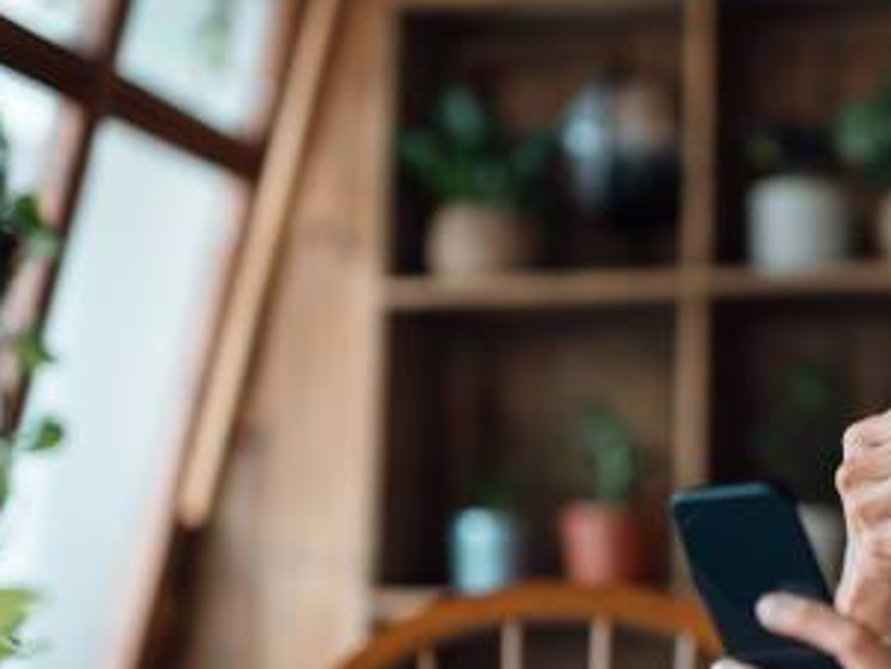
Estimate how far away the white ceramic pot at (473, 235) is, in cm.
361.9
